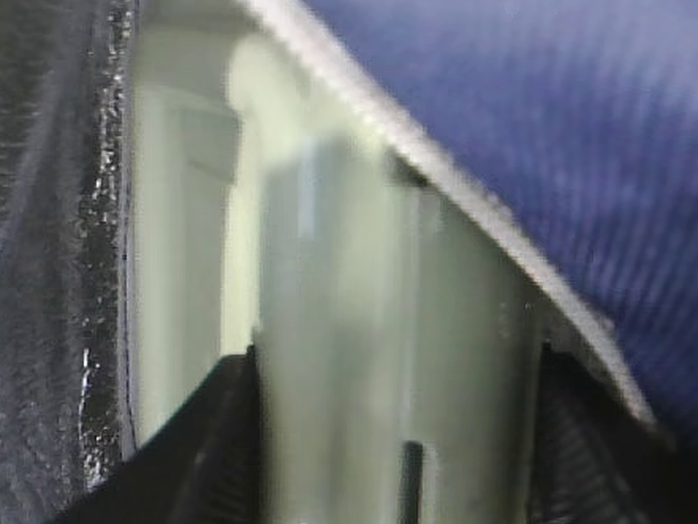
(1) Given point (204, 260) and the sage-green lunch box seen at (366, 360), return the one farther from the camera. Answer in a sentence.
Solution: Of point (204, 260) and the sage-green lunch box seen at (366, 360), the one with the larger depth is point (204, 260).
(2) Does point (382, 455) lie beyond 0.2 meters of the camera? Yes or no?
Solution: No.
